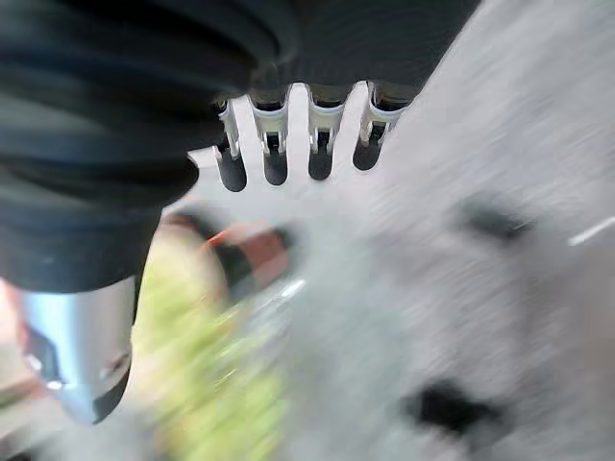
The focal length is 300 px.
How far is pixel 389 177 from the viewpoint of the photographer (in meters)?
0.652

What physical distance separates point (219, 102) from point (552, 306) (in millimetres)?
691

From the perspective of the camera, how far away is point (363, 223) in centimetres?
67.5

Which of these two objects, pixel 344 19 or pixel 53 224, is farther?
pixel 344 19

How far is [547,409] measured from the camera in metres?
0.553

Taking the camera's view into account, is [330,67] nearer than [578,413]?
Yes

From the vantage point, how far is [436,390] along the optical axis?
62.4 cm

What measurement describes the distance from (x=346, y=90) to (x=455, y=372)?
662 mm

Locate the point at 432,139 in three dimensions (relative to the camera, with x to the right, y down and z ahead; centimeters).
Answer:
(28.2, -21.8, 61.9)

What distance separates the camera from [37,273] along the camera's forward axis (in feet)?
0.161

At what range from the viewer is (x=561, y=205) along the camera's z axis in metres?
0.538

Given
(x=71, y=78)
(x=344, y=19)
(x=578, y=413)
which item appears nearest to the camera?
(x=71, y=78)

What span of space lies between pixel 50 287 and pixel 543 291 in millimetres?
704

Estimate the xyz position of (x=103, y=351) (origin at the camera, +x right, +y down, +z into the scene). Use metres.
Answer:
(-0.038, 0.021, 0.061)

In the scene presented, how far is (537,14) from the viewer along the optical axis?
1.786 feet

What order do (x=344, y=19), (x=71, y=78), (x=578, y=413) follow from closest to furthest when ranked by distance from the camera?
(x=71, y=78), (x=344, y=19), (x=578, y=413)

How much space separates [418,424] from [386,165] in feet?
1.803

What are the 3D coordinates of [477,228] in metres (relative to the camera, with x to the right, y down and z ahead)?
(0.352, -0.036, 0.587)

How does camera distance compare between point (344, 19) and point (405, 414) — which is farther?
point (405, 414)

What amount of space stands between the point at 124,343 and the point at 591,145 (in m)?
0.738

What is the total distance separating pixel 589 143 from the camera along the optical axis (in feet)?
1.705

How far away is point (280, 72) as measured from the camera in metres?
0.087
